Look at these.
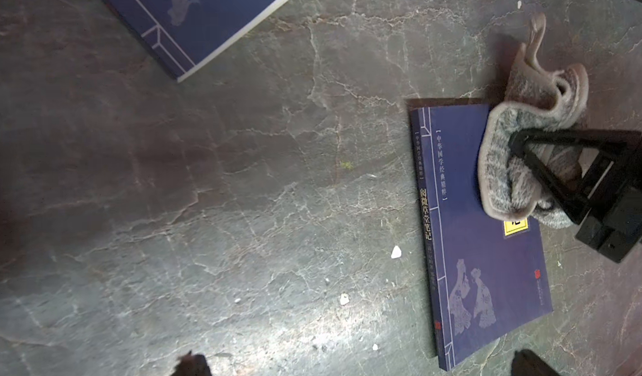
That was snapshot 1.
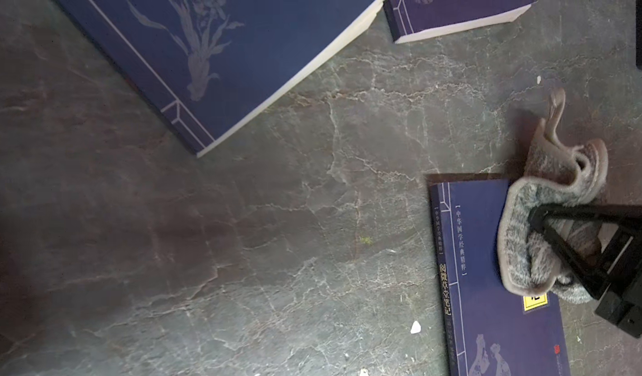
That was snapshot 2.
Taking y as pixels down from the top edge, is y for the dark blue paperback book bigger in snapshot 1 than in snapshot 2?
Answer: No.
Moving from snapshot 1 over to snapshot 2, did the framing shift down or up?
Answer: Up.
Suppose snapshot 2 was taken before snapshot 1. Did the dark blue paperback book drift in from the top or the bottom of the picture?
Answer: The bottom.
